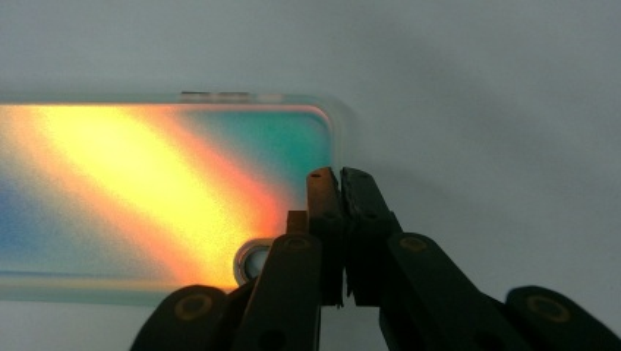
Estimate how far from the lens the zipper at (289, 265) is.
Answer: I don't see any zipper in this image.
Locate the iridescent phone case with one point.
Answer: (145, 190)
